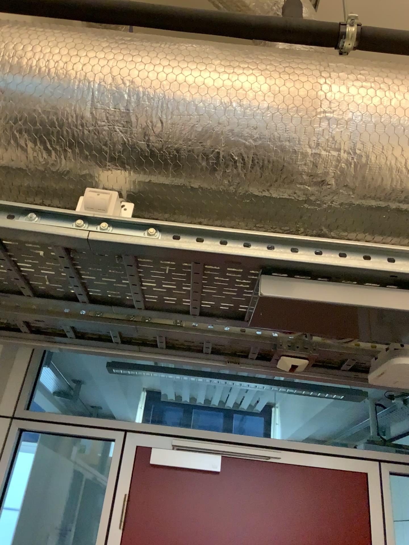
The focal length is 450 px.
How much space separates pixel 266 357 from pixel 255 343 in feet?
0.43

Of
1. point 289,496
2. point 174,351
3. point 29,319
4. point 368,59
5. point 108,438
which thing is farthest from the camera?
point 108,438

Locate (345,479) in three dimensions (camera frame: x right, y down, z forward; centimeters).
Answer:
(56, 85, 182)

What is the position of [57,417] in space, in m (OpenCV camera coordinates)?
(-0.60, 0.62, 1.88)

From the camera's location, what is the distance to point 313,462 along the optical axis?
184cm

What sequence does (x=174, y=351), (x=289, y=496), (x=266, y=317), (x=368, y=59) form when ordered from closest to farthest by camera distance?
(x=266, y=317) < (x=368, y=59) < (x=174, y=351) < (x=289, y=496)

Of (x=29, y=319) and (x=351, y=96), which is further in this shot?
(x=29, y=319)

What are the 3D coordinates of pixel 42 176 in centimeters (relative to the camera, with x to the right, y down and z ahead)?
(-37, -21, 104)

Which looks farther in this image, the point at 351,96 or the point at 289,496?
the point at 289,496

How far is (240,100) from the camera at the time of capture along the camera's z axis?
983mm

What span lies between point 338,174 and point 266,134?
0.18 m

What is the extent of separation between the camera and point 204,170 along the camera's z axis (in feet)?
3.31

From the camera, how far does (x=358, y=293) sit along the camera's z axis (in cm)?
93

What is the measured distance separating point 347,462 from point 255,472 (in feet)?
1.24

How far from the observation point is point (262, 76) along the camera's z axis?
100cm

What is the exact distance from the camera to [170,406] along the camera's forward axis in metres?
2.35

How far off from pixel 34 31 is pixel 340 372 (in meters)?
1.30

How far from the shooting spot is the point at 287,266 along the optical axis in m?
0.95

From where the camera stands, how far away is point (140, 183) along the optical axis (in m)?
1.06

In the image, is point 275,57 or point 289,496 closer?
point 275,57

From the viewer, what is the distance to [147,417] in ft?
7.74

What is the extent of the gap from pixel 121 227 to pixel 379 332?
611mm

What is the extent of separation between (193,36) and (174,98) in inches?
9.2
